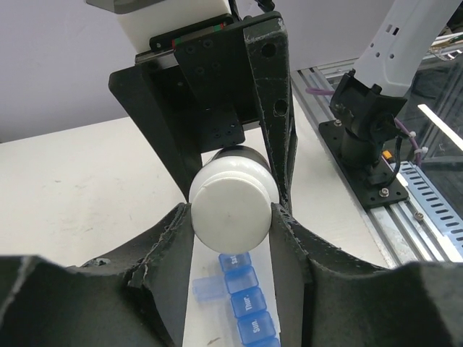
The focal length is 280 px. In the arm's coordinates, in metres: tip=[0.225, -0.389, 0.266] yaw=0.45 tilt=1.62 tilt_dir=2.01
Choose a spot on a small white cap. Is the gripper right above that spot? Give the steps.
Small white cap: pixel (234, 191)
Going straight down, the gripper lands at: (231, 210)
Gap right in the picture ≈ 0.004 m
Gap up in the picture ≈ -0.004 m
Picture right, in the arm's axes = (cos(yaw), sin(yaw)) = (cos(0.45), sin(0.45)) = (0.900, 0.435)
Picture up, in the arm's axes = (-sin(yaw), cos(yaw)) = (-0.435, 0.900)
Move = gap right × picture right + gap up × picture up = 0.004 × (0.900, 0.435) + (-0.004) × (-0.435, 0.900) = (0.005, -0.002) m
New position = tip + move = (0.225, -0.389) + (0.005, -0.002) = (0.230, -0.391) m
Length of the move = √(0.005² + (-0.002)²) = 0.005 m
Lined up (within 0.02 m)? 0.005 < 0.02, so yes
